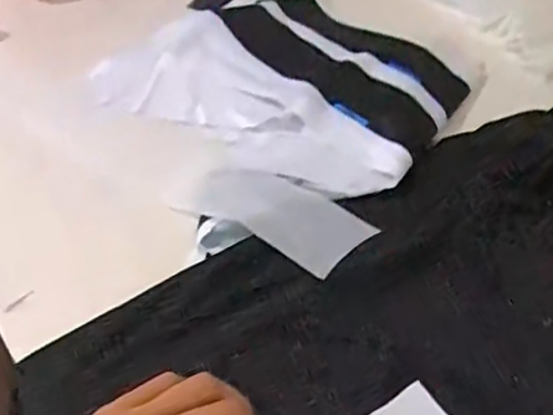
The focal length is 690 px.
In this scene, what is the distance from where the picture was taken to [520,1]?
0.631 meters

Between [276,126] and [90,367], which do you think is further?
[276,126]

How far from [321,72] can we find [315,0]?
13.3 centimetres

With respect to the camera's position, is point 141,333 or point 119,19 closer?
point 141,333

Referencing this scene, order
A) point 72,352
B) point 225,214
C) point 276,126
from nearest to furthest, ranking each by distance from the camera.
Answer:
point 72,352 < point 225,214 < point 276,126

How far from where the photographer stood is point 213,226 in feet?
1.629

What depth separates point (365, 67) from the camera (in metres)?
0.581

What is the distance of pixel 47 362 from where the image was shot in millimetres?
443

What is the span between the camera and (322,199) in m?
0.506

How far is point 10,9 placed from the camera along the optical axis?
30.50 inches

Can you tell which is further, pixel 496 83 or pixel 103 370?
pixel 496 83

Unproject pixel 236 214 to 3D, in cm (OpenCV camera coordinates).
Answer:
(-2.9, 0.5, 50.2)

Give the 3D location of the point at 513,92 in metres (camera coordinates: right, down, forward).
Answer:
(0.205, -0.099, 0.593)

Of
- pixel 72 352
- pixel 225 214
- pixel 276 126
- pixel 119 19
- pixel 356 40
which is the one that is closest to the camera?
pixel 72 352

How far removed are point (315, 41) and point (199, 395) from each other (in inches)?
14.92

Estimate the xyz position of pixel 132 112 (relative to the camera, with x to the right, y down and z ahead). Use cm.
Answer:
(-13.0, -8.6, 62.3)

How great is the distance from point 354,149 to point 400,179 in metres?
0.043

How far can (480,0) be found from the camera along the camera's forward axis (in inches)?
25.35

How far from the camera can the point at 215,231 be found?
19.37 inches

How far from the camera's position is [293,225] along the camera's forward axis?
19.11 inches

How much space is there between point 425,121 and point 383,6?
175 millimetres

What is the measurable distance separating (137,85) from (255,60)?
112mm

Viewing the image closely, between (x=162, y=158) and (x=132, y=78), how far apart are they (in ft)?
0.320
